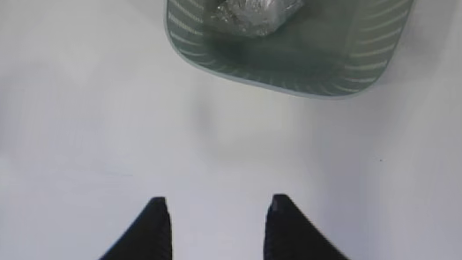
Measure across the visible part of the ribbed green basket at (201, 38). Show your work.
Actual size ≈ 15.5 cm
Edges: (167, 9), (411, 9)
Apparent size = 411 − 167 = 244 px
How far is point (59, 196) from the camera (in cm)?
38.1
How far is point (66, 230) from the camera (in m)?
0.380
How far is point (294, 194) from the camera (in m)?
0.361
